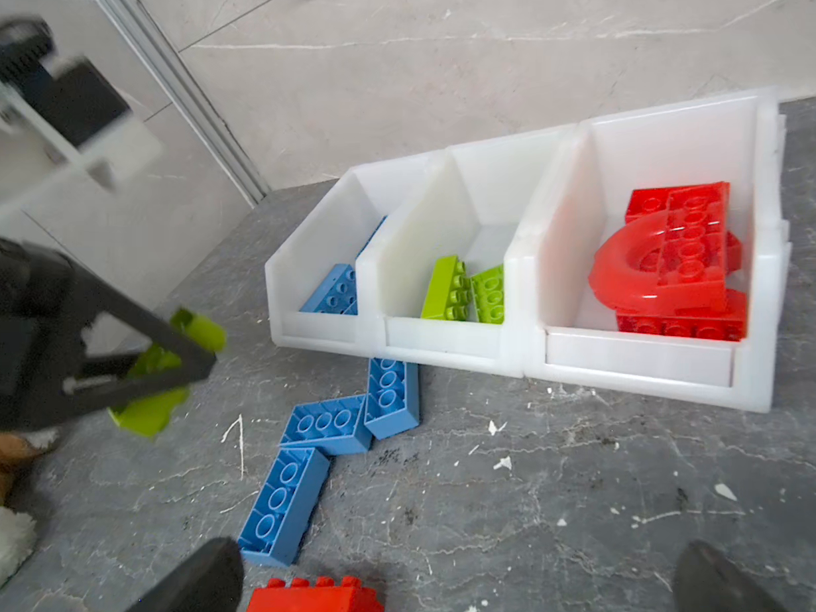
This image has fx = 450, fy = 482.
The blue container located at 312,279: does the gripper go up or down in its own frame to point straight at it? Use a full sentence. For pointing at the blue container located at 312,279, the required vertical shift in the gripper's frame is down.
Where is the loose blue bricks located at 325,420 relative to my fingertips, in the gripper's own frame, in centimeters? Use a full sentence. In the end effector's own frame, reaching the loose blue bricks located at 325,420 takes a move of 9.2 centimeters to the left, 12.3 centimeters down and 18.7 centimeters forward.
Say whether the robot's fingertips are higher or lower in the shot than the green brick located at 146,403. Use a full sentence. In the shot, the robot's fingertips appear lower than the green brick located at 146,403.
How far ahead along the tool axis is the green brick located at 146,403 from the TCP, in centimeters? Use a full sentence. The along-axis distance from the fingertips to the green brick located at 146,403 works out to 12.5 centimeters.
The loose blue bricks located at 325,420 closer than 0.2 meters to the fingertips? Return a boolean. False
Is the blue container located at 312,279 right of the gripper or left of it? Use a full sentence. In this image, the blue container located at 312,279 sits on the gripper's left.
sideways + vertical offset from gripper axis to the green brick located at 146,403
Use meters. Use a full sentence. To line the gripper up with the green brick located at 146,403 in its own frame, it should move 0.159 meters to the left and 0.059 meters down.
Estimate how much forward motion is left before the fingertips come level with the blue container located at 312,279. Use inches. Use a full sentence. In the gripper's forward direction, the gap from the tips to the blue container located at 312,279 measures 12.6 inches.
